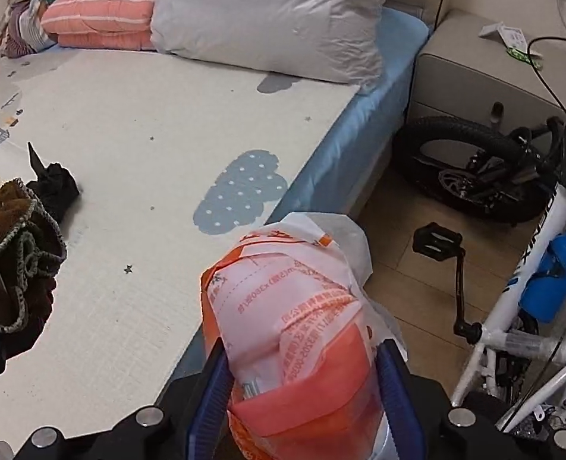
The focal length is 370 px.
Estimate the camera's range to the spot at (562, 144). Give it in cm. 50.8
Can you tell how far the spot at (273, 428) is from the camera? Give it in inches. 3.5
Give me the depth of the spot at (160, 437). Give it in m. 0.068
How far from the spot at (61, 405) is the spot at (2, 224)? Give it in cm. 37.5
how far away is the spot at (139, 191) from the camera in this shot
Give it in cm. 52.8
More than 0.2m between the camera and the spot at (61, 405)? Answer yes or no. Yes.
